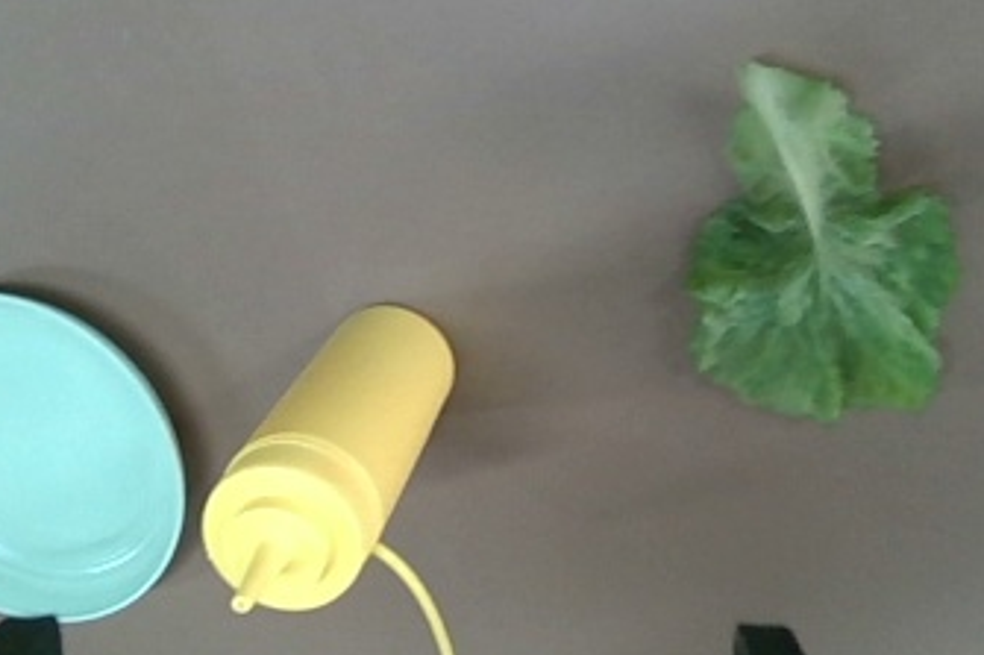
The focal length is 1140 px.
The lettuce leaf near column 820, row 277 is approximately 4.4 inches in width.
